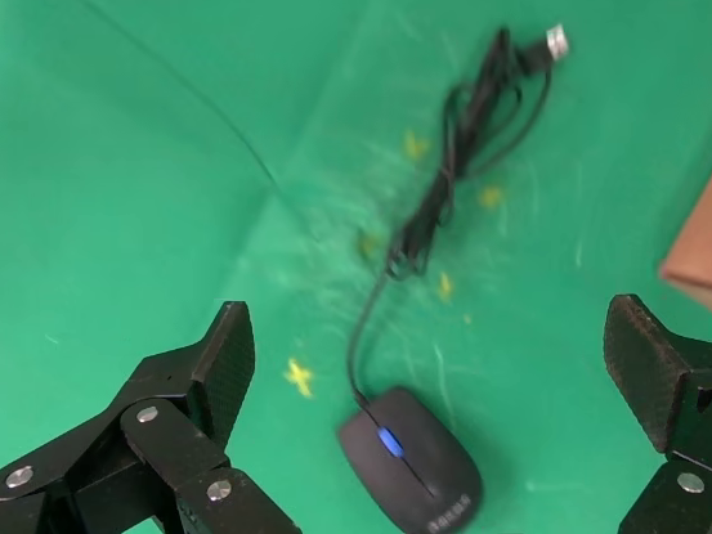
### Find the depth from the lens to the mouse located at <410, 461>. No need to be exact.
Approximately 310 mm.

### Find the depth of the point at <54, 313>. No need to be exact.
Approximately 268 mm.

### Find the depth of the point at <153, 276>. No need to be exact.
Approximately 275 mm.

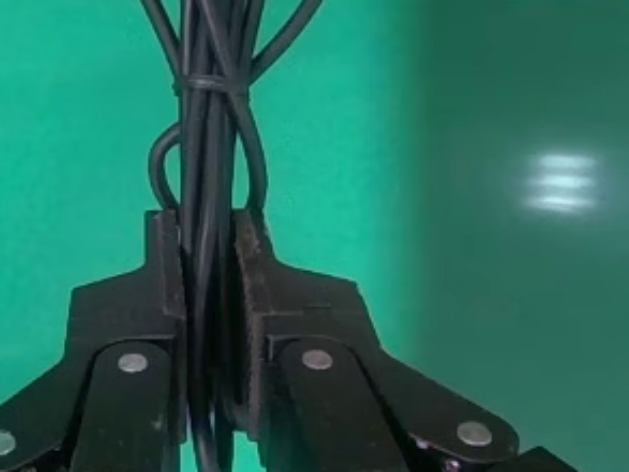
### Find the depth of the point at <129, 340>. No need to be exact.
Approximately 119 mm.

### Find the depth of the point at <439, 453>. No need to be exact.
Approximately 104 mm.

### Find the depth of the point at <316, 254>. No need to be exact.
Approximately 330 mm.

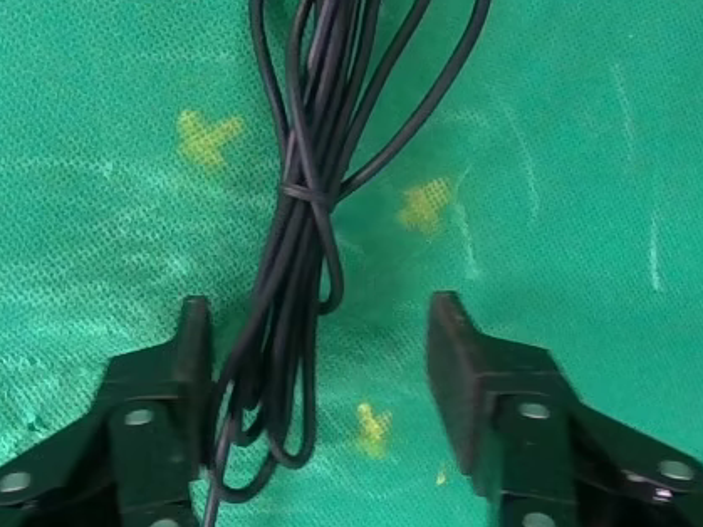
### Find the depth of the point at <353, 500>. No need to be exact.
Approximately 181 mm.

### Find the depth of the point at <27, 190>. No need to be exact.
Approximately 141 mm.

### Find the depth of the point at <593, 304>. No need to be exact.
Approximately 195 mm.

